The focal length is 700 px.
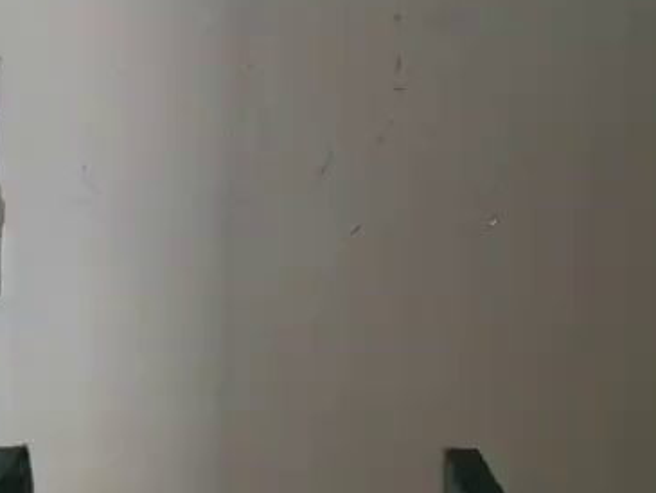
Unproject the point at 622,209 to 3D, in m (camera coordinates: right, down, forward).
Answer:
(0.240, -0.031, 0.584)

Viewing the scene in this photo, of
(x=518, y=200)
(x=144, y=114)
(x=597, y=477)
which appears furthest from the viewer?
(x=597, y=477)

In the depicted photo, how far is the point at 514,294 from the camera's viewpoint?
58.8 cm

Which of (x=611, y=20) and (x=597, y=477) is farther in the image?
(x=597, y=477)

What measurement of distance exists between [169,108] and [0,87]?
135 mm

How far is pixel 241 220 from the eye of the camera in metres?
0.560

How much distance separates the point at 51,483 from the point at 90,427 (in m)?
0.060

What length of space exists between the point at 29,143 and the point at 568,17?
1.449 ft

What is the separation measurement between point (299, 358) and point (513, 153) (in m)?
0.241

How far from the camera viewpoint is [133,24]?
0.530m

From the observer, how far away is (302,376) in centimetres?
58.3

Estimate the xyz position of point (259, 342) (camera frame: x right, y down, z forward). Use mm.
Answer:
(-57, 79, 576)

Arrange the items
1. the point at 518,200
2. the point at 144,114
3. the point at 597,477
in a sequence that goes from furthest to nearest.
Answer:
the point at 597,477 > the point at 518,200 > the point at 144,114

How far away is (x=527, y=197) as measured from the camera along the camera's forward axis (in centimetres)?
57.6

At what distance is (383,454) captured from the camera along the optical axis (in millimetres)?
599

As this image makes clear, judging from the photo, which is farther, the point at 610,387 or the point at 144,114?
the point at 610,387

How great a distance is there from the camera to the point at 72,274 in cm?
55.5

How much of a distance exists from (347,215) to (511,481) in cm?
26.8

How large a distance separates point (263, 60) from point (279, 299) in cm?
19.3

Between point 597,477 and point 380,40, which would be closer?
point 380,40

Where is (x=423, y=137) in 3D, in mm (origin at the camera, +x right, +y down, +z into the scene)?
(75, -88, 562)

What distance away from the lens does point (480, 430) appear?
602 mm

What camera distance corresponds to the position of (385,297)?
1.901 feet
